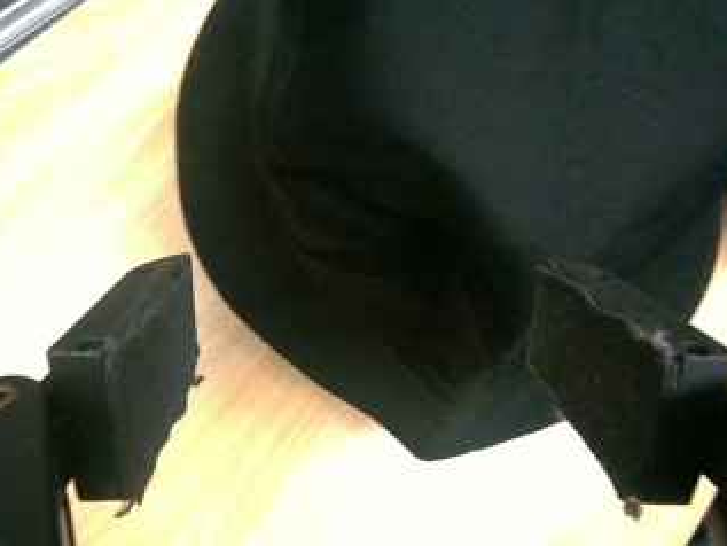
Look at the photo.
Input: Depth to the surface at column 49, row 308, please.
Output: About 33.4 centimetres.
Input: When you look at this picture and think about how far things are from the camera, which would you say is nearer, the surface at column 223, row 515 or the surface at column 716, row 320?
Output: The surface at column 223, row 515, by the look of it.
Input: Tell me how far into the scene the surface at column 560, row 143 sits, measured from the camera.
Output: Close to 15.1 centimetres.
